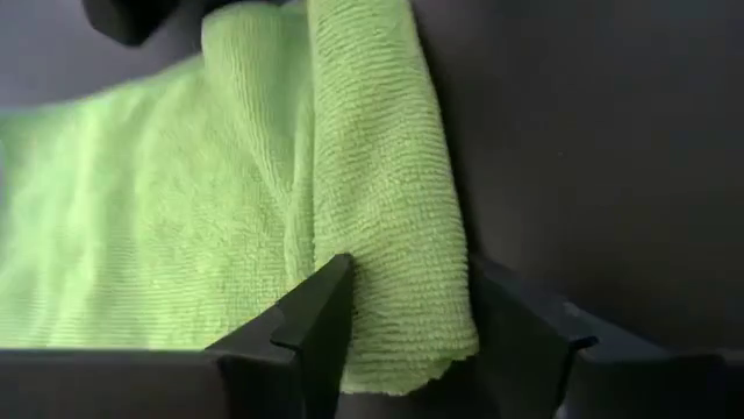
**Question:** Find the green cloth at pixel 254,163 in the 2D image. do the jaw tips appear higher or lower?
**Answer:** lower

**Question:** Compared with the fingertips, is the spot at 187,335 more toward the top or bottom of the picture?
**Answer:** bottom

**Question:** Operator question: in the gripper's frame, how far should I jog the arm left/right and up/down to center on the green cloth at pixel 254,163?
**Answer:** left by 5.8 cm / up by 2.3 cm

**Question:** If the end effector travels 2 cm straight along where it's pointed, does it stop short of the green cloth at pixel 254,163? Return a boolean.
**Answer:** true

